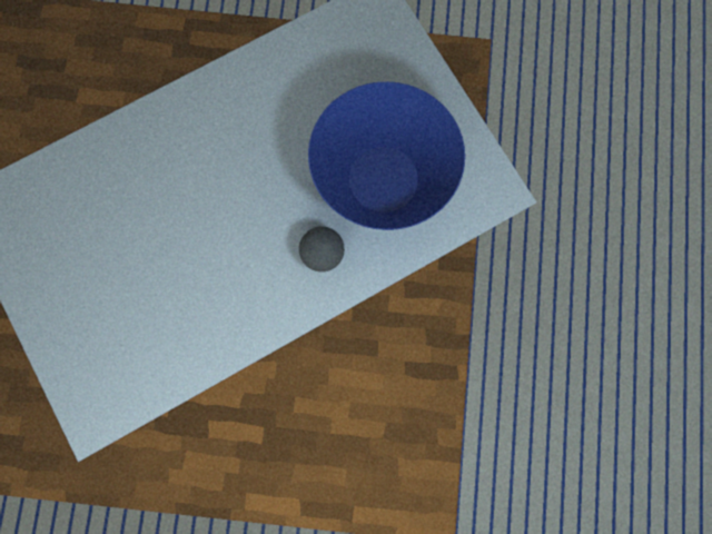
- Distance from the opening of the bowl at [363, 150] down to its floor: 9.0 centimetres
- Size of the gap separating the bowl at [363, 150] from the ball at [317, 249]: 2.9 centimetres
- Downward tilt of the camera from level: 77°
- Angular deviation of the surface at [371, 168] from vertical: 90°
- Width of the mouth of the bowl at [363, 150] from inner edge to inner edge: 18.3 centimetres
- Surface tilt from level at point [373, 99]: 64°
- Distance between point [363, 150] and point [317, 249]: 16.3 centimetres
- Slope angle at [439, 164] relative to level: 61°
